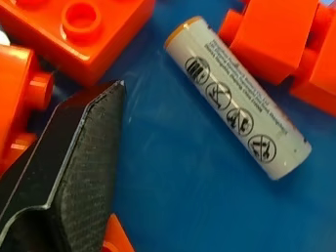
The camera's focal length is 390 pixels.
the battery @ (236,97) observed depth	10.1 centimeters
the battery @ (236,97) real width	1.3 centimeters
